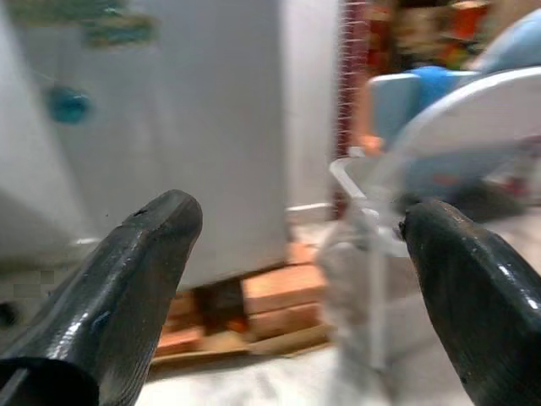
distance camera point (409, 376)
34.5 in

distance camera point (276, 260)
36.3 in

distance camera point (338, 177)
37.3 in

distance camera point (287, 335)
36.7 in

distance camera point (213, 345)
37.6 in

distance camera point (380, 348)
34.0 in

